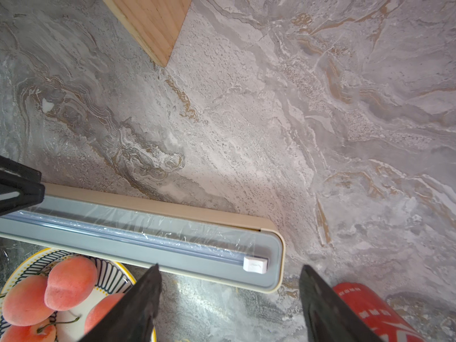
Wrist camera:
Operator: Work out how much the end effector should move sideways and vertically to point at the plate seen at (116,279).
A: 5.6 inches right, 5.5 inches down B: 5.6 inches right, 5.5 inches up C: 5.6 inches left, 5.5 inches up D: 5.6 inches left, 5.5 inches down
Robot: D
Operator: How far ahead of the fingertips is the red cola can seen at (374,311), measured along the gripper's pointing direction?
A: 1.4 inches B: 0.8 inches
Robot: A
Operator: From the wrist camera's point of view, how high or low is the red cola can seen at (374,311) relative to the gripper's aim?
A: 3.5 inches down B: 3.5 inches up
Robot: A
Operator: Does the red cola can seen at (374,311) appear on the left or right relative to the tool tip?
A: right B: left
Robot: A
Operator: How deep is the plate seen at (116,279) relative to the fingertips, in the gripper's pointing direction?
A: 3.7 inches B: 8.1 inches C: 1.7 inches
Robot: A
